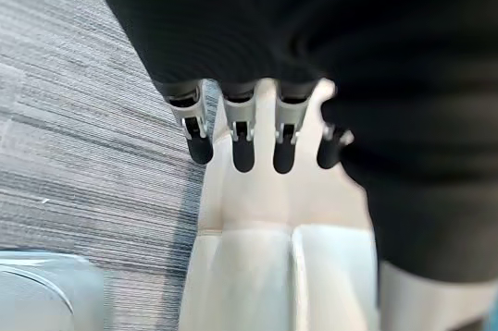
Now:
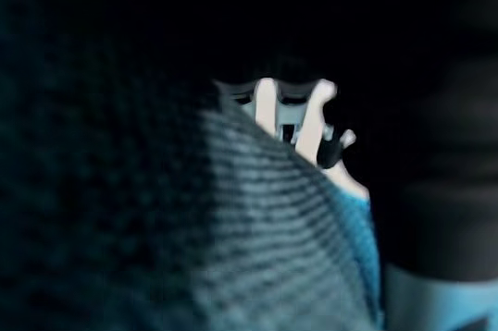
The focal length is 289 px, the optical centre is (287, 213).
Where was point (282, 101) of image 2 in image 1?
on the gripper
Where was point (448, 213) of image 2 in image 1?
on the gripper
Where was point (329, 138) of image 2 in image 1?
on the gripper
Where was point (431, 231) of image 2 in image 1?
on the gripper
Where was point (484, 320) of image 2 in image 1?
on the gripper
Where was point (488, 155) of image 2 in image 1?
on the gripper
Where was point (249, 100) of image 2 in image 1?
on the gripper
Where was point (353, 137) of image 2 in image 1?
on the gripper
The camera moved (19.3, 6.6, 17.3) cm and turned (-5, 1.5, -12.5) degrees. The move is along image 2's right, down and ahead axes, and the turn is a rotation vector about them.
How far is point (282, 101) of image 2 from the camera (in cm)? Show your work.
In image 1: it moves with the camera, so can't triangulate
Estimated depth ≈ 14.2 cm
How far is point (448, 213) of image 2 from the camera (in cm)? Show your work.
In image 1: it moves with the camera, so can't triangulate
Estimated depth ≈ 5.8 cm
